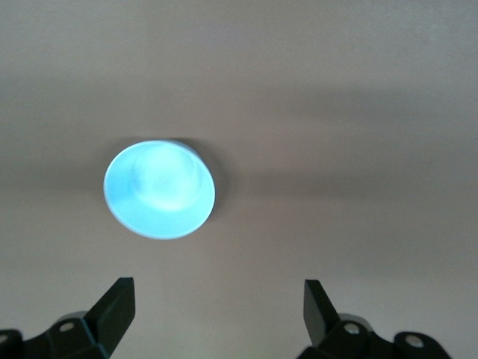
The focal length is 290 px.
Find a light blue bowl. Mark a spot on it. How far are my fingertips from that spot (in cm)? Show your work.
Where the fingertips would meet: pixel (221, 286), depth: about 16.4 cm
Light blue bowl: pixel (158, 186), depth: about 36.1 cm
Forward = object depth - fingertip depth = 36.1 - 16.4 = 19.7 cm
Right of the fingertips: about -9.2 cm
Down from the fingertips: about -5.2 cm
Straight-line distance = sqrt(forward^2 + right^2 + down^2) = sqrt(19.7^2 + (-9.2)^2 + (-5.2)^2) = 22.4 cm
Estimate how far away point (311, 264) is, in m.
0.421
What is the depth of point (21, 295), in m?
0.429
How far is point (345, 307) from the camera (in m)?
0.461
